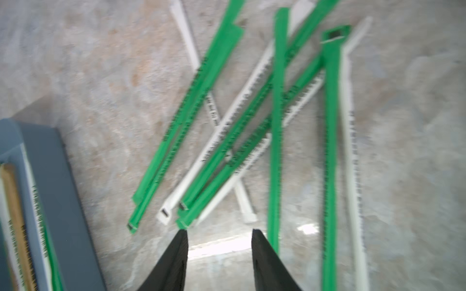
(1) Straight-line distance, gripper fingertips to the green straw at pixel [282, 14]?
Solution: 181 mm
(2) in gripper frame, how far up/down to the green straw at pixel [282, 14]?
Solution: up by 122 mm
